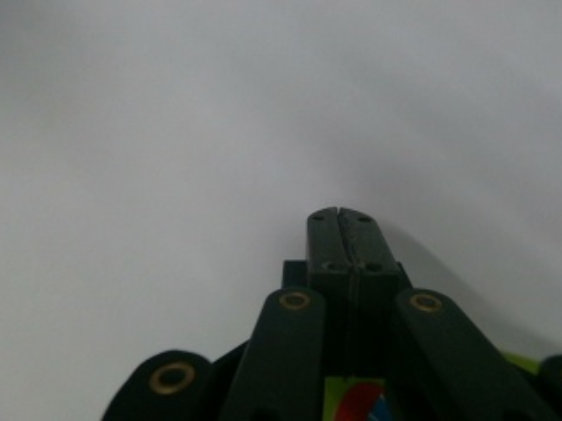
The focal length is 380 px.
Input: Between pixel [408, 363] and pixel [506, 121], which is further from where the shot was taken?
a: pixel [506, 121]
b: pixel [408, 363]
Output: a
Input: Between pixel [153, 20] and pixel [517, 51], which is further from where the shot was taken?
a: pixel [517, 51]
b: pixel [153, 20]
Output: b
Input: Between pixel [243, 41] and pixel [524, 135], which is further from where the shot was taken?
a: pixel [524, 135]
b: pixel [243, 41]
Output: b
Input: Has pixel [492, 76] got more than 9 in of space between it and the camera?
a: Yes
b: No
Output: b
Input: How far apart, point to point, are pixel [153, 20] and pixel [524, 135]?
a: 5.4 in
b: 15.3 in
c: 9.1 in
Output: a
